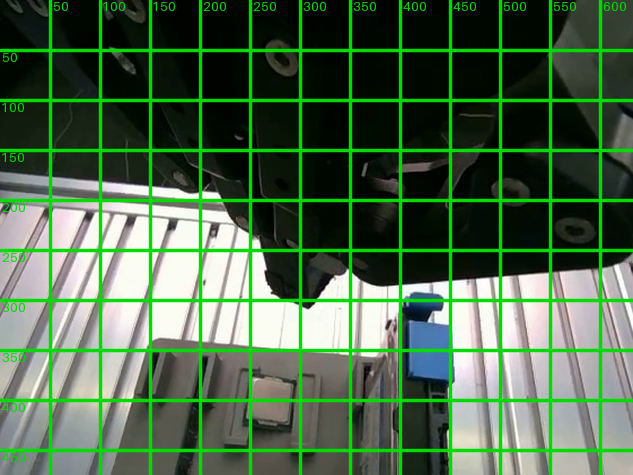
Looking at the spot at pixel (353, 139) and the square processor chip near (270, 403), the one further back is the square processor chip near (270, 403).
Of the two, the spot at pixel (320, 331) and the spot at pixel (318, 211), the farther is the spot at pixel (320, 331).
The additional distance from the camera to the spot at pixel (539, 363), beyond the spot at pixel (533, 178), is 11.4in.
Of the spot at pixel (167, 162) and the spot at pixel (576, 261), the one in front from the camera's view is the spot at pixel (576, 261).
